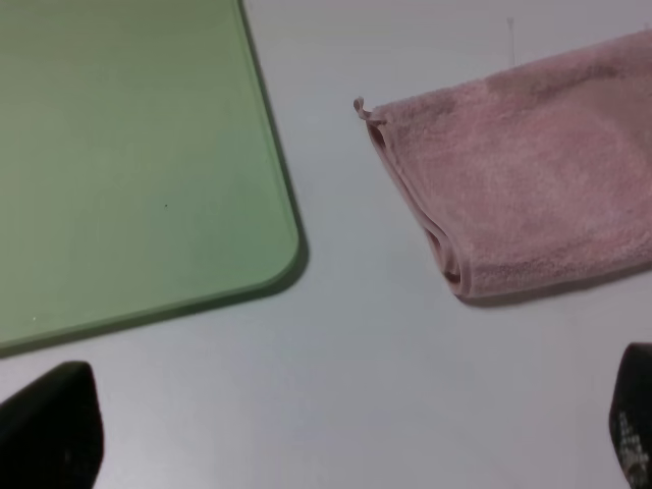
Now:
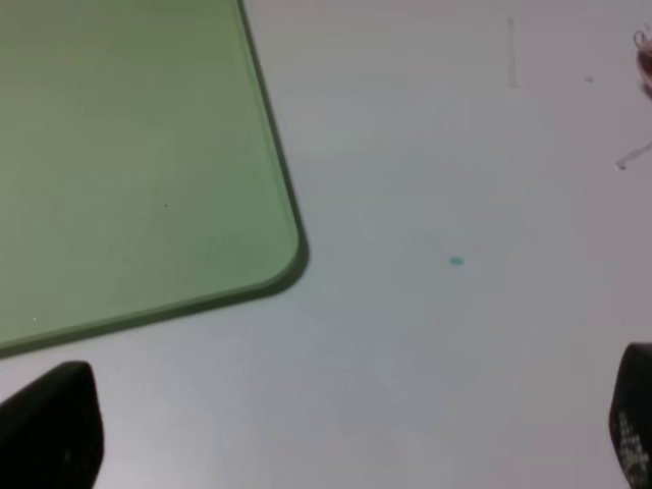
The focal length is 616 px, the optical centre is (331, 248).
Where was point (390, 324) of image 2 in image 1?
[390, 324]
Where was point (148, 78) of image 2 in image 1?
[148, 78]
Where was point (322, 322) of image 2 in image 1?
[321, 322]
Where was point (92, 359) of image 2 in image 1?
[92, 359]
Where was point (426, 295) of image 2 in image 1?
[425, 296]
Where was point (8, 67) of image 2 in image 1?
[8, 67]
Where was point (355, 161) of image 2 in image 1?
[354, 161]
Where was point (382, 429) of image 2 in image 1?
[381, 429]
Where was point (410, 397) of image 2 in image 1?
[409, 398]
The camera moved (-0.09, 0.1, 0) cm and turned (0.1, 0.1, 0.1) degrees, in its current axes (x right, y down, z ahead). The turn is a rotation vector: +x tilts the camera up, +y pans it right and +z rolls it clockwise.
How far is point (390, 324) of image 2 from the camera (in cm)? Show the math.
Match in image 1: (390, 324)
Lens distortion: small
Corrected for the turn = (390, 324) rotated by (-0.1, -0.1, -0.1) degrees = (389, 325)
Parallax in x = 389 − 390 = -1 px, too small to triangulate
Depth ≈ 38.8 cm
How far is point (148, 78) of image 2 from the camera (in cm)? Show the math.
Match in image 1: (148, 78)
Lens distortion: small
Corrected for the turn = (148, 78) rotated by (-0.1, -0.1, -0.1) degrees = (147, 79)
Parallax in x = 147 − 148 = -1 px, too small to triangulate
Depth ≈ 51.0 cm
